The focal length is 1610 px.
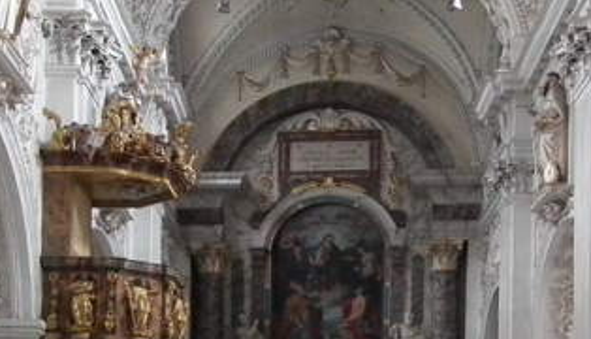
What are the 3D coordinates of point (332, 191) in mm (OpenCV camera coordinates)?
(616, 363, 26919)

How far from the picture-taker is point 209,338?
2627 centimetres

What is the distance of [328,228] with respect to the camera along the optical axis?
89.1 feet

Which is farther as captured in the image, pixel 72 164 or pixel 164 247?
pixel 164 247

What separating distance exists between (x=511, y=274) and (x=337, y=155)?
7.87 meters

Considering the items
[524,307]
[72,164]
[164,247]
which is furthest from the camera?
[164,247]

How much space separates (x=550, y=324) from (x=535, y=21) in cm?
353

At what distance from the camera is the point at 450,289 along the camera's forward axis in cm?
2595

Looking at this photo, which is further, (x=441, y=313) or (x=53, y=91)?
(x=441, y=313)

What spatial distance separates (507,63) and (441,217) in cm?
653

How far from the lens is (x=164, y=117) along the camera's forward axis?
857 inches

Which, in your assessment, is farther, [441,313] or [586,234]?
[441,313]

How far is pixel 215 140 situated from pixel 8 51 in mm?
16081

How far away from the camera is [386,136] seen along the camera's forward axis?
27050 millimetres

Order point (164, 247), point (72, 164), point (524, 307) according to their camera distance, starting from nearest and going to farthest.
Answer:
point (72, 164)
point (524, 307)
point (164, 247)

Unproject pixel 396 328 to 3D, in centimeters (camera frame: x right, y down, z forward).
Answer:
(165, 261, 2625)

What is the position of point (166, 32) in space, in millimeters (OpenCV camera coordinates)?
(-1608, -1701, 20191)

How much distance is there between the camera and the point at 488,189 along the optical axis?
23.4m

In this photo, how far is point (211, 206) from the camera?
2650cm

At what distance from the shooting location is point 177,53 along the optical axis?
24.5 metres

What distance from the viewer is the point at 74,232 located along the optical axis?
13.6 metres

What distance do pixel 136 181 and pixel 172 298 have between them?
45.0 inches

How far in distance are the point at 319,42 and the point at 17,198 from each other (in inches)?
559
